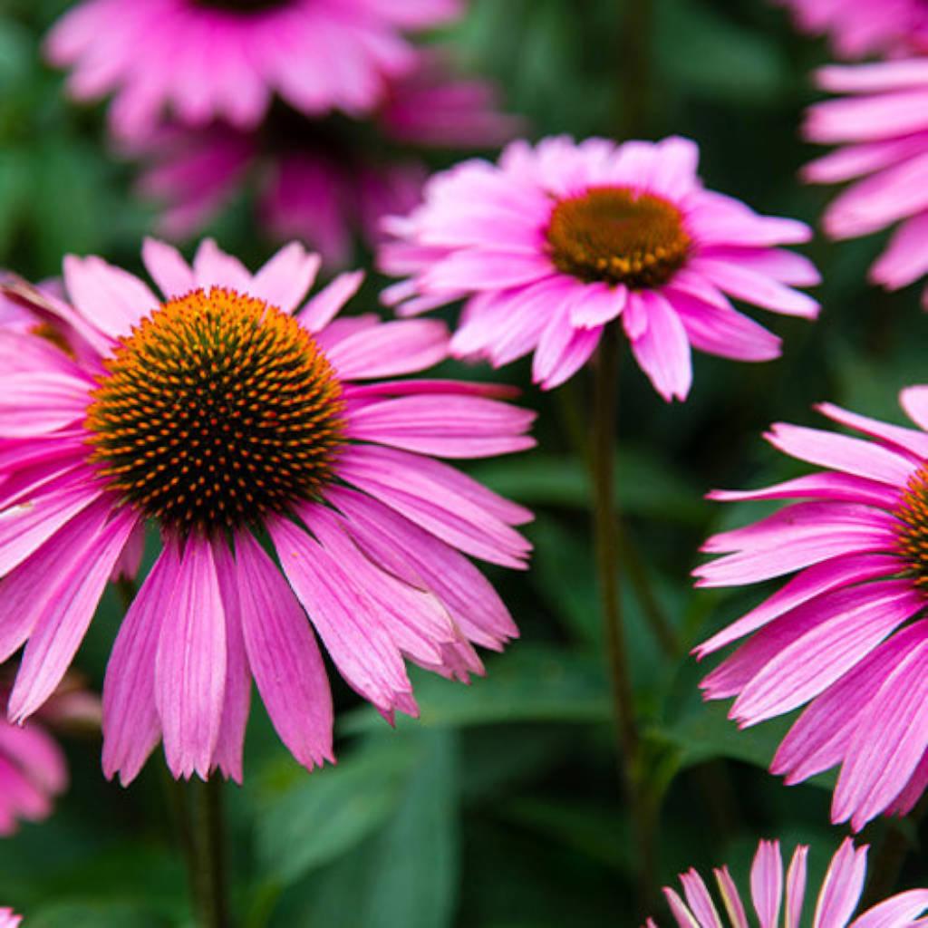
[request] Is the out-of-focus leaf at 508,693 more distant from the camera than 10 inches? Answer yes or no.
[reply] yes
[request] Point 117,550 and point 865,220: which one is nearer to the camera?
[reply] point 117,550
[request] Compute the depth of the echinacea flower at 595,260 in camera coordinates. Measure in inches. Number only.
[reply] 13.7
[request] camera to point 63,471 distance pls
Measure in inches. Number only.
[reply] 12.7
